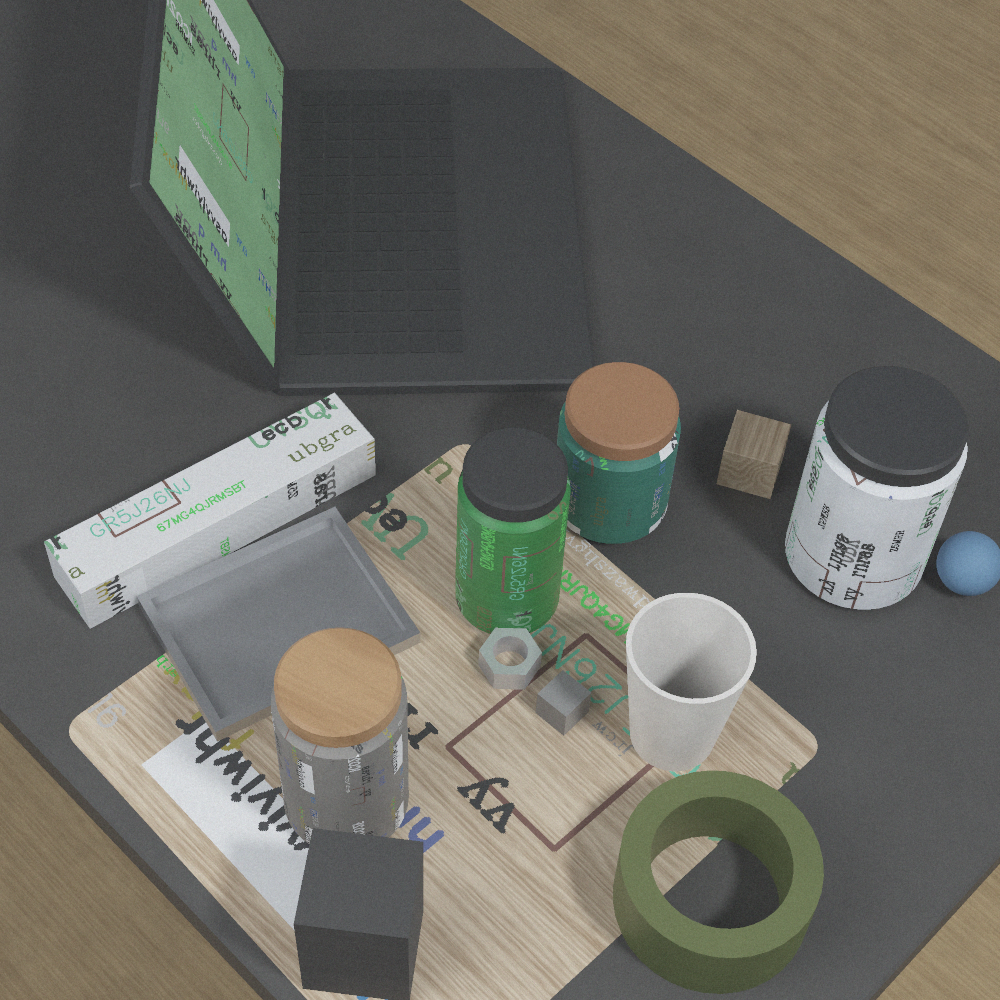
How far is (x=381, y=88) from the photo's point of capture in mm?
1372

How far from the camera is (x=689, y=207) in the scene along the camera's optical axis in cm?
132.3

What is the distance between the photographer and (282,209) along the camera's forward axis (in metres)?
1.288

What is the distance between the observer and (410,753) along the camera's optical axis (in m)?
1.047

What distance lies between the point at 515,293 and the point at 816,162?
57.43 inches

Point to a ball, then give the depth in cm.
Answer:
(969, 563), 109.7 cm

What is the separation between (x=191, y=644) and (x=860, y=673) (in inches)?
15.76

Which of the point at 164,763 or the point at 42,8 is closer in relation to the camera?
the point at 164,763

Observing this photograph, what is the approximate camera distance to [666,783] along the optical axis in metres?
0.987

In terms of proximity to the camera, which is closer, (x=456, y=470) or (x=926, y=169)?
(x=456, y=470)

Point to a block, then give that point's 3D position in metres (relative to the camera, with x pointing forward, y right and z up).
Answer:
(360, 914), at (0.898, -0.069, -0.205)

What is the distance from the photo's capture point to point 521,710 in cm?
106.6

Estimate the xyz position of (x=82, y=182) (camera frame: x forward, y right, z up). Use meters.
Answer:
(1.318, -0.303, 0.230)

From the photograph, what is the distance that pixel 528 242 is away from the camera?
4.199ft

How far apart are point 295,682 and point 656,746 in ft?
0.732

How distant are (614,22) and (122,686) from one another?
6.360 feet

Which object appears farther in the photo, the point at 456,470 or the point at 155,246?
the point at 155,246

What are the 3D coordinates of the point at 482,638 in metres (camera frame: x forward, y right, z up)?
(1.095, -0.011, -0.083)

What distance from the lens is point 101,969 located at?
184.6 centimetres
